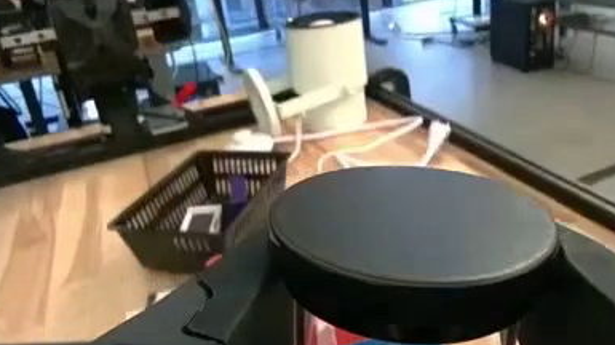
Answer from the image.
What is the distance between the camera and the point at (234, 152)?
~560 mm.

What depth does the camera see the point at (465, 168) at?
~553 mm.

Distance from camera: which is greater, the point at (494, 237) or the point at (427, 152)?
The point at (427, 152).

hey which is further back, the point at (456, 58) or the point at (262, 40)
The point at (262, 40).

